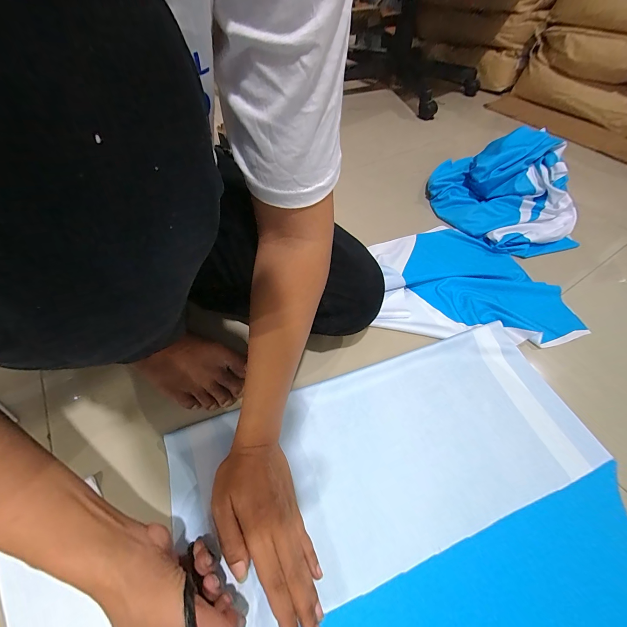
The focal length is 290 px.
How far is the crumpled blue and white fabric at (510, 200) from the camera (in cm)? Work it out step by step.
Edges: (426, 197), (571, 197)
Physical span ≈ 34.0 cm
Apparent span = 571 - 426 = 145 px
Depth = focal length × physical span / apparent span = 290 × 34.0 / 145 = 68.0 cm
